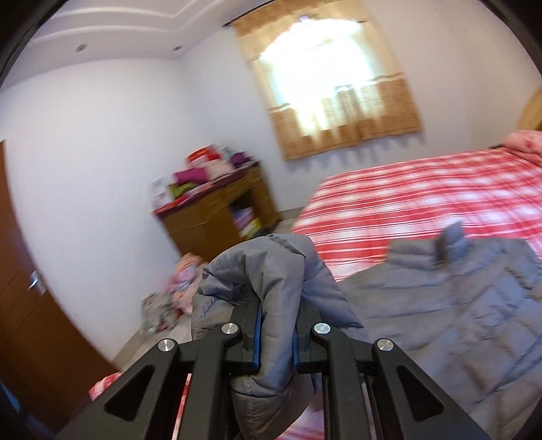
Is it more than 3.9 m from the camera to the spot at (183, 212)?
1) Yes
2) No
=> 2)
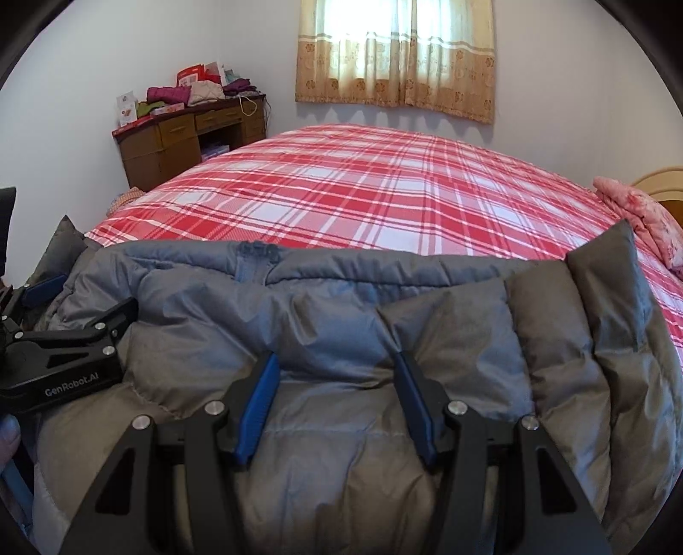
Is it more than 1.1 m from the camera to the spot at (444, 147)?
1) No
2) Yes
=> 1)
